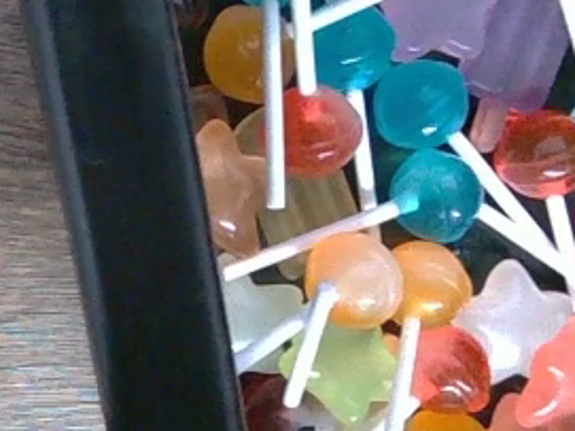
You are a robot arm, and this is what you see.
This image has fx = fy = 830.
### The surface at 548,279 closer than 0.3 meters to the lens? (Y/N)
Y.

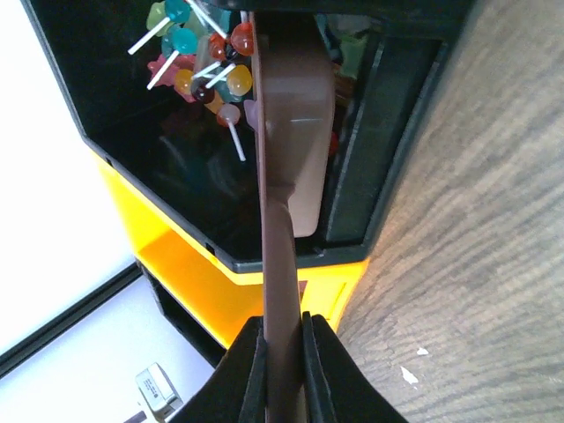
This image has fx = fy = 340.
### The surface at 536,20 closer than 0.078 meters to the lens? (Y/N)
N.

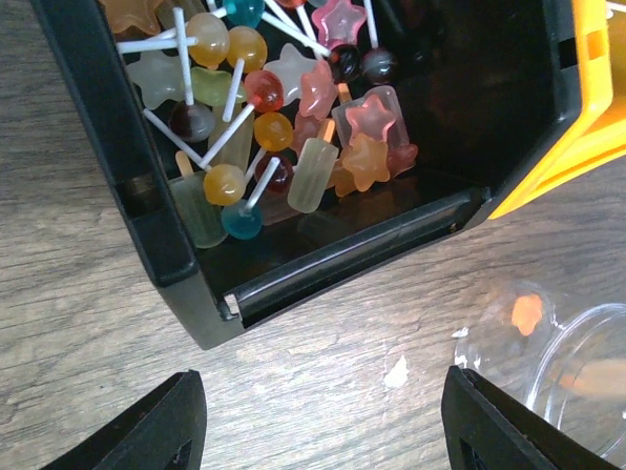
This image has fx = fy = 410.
### The surface at 357,64 closer than 0.3 meters to the lens? (Y/N)
Y.

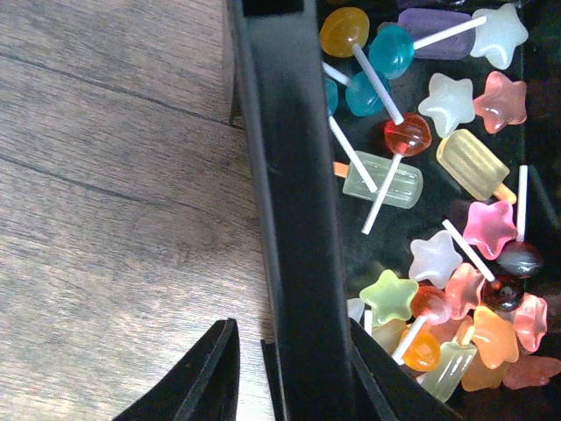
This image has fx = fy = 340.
### The surface at 507,301 closer than 0.3 meters to the lens? (Y/N)
Y.

